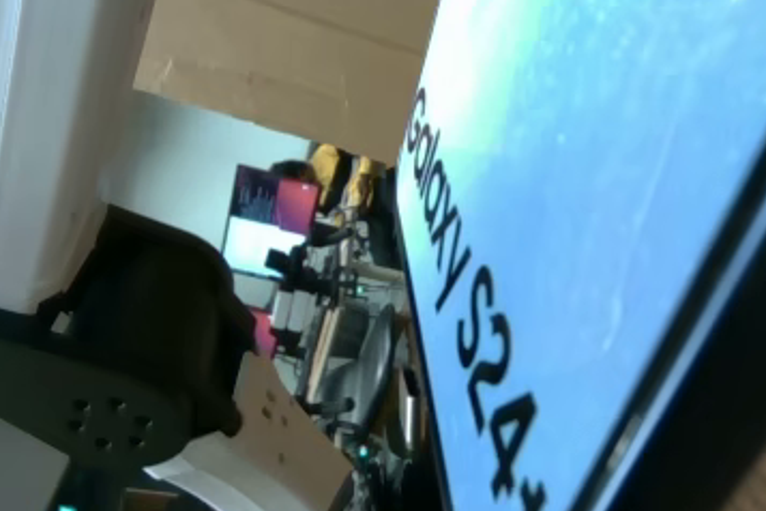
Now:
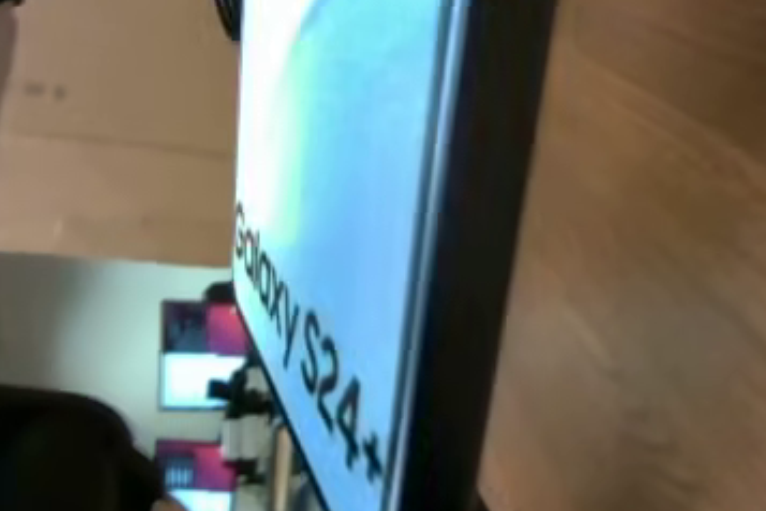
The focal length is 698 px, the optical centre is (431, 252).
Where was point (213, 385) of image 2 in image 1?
[273, 255]
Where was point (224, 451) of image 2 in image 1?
[272, 320]
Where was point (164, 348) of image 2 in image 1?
[232, 210]
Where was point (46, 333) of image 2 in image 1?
[126, 171]
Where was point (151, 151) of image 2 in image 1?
[270, 9]
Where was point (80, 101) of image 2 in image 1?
out of view
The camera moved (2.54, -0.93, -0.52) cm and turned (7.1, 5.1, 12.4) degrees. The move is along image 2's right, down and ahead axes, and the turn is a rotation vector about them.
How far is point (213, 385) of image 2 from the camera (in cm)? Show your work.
In image 1: (273, 255)
Lens distortion: small
Without the rotation = (273, 255) rotated by (-7.1, -5.1, -12.4) degrees = (218, 385)
Disparity in x = 218 - 213 = 5 px, too small to triangulate
Depth by eye ≈ 301.9 cm
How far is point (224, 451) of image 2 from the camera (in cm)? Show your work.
In image 1: (272, 320)
Lens distortion: small
Without the rotation = (272, 320) rotated by (-7.1, -5.1, -12.4) degrees = (230, 452)
Disparity in x = 230 - 224 = 6 px, too small to triangulate
Depth by eye ≈ 298.4 cm
